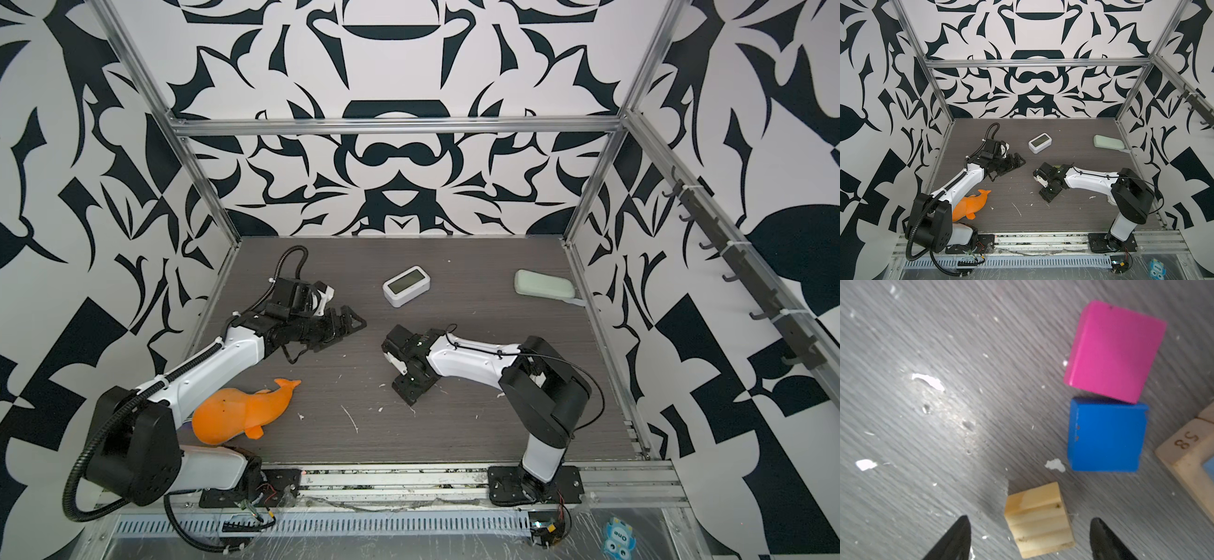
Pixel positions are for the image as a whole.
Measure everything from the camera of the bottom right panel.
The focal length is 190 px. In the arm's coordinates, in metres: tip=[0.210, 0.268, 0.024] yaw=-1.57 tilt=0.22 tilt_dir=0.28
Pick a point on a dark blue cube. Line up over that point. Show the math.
Dark blue cube: pixel (1107, 435)
Spot straight below the gripper: (1030, 525)
Offset right in the picture: about 0.033 m
Offset up in the picture: about 0.047 m
Picture right, in the arm's axes = (cos(yaw), sin(yaw)) = (cos(-1.57), sin(-1.57)) = (0.001, -1.000)
Picture up, in the arm's axes = (-sin(yaw), cos(yaw)) = (1.000, 0.001)
Move = offset right * picture right + offset up * picture up = 0.033 * (0.001, -1.000) + 0.047 * (1.000, 0.001) = (0.047, -0.033) m
Goal = tip + move = (0.210, 0.268) + (0.047, -0.033) = (0.257, 0.235) m
Distance to move = sqrt(0.047^2 + (-0.033)^2) = 0.057 m
Lined up before moving (within 0.02 m)? 0.057 >= 0.02, so no
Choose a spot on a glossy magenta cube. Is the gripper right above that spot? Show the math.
Glossy magenta cube: pixel (1115, 351)
Spot straight below the gripper: (1030, 525)
Offset right in the picture: about 0.032 m
Offset up in the picture: about 0.078 m
Picture right, in the arm's axes = (cos(yaw), sin(yaw)) = (cos(-1.57), sin(-1.57)) = (0.001, -1.000)
Picture up, in the arm's axes = (-sin(yaw), cos(yaw)) = (1.000, 0.001)
Move = offset right * picture right + offset up * picture up = 0.032 * (0.001, -1.000) + 0.078 * (1.000, 0.001) = (0.078, -0.032) m
Goal = tip + move = (0.210, 0.268) + (0.078, -0.032) = (0.288, 0.236) m
Distance to move = sqrt(0.078^2 + (-0.032)^2) = 0.084 m
Lined up (within 0.02 m)? 0.084 >= 0.02, so no
